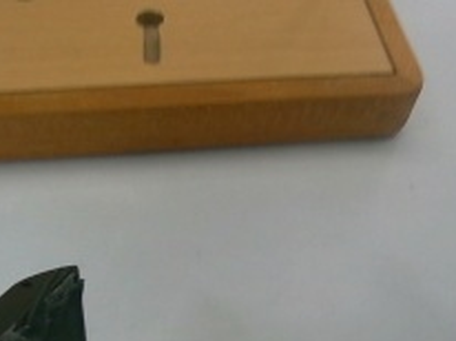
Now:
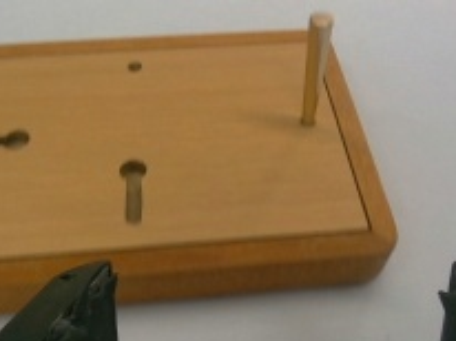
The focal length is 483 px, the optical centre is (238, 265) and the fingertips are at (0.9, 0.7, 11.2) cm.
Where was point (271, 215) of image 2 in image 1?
[293, 59]
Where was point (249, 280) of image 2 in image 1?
[270, 123]
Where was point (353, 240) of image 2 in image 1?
[378, 81]
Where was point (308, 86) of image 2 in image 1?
out of view
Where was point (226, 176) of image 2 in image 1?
[247, 25]
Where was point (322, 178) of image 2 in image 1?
[343, 29]
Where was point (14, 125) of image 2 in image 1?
out of view
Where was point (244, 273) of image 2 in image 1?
[267, 113]
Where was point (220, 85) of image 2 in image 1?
out of view
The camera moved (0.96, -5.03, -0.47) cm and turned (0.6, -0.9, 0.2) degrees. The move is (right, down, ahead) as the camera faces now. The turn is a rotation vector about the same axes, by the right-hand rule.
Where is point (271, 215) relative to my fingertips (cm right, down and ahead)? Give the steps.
In image 1: (293, 59)
Lens distortion: small
Corrected for the turn = (293, 59) rotated by (-0.6, 0.9, -0.2) degrees = (300, 64)
Parallax in y = 64 - 215 = -151 px
Pixels from centre = 64 - 265 = -201 px
Depth = (focal length × move down - pixels from centre × move ahead) / parallax = (483 × (-5.03) - (-201) × (-0.47)) / (-151) = (-2429.49 - 94.47) / (-151) = -2523.96 / (-151) = 16.7 cm
Right of the camera = (x - centre x) × depth / focal length = (271 - 238) × 16.7 / 483 = 1.1 cm
Down from the camera = (y - centre y) × depth / focal length = (215 - 265) × 16.7 / 483 = -1.7 cm
Offset = (right, down, depth) - fingertips = (1.1, -1.7, 16.7) - (0.9, 0.7, 11.2) = (0.2, -2.4, 5.5) cm
Is that point where the fingertips would close? no
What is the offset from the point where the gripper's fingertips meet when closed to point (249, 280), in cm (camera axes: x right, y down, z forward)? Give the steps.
In image 1: (270, 123)
Lens distortion: small
Corrected for the turn = (270, 123) rotated by (-0.6, 0.9, -0.2) degrees = (277, 128)
Parallax in y = 128 - 280 = -152 px
Pixels from centre = 128 - 265 = -137 px
Depth = (focal length × move down - pixels from centre × move ahead) / parallax = (483 × (-5.03) - (-137) × (-0.47)) / (-152) = (-2429.49 - 64.39) / (-152) = -2493.88 / (-152) = 16.4 cm
Right of the camera = (x - centre x) × depth / focal length = (249 - 238) × 16.4 / 483 = 0.4 cm
Down from the camera = (y - centre y) × depth / focal length = (280 - 265) × 16.4 / 483 = 0.5 cm
Offset = (right, down, depth) - fingertips = (0.4, 0.5, 16.4) - (0.9, 0.7, 11.2) = (-0.5, -0.2, 5.2) cm
Is that point where the fingertips would close? no
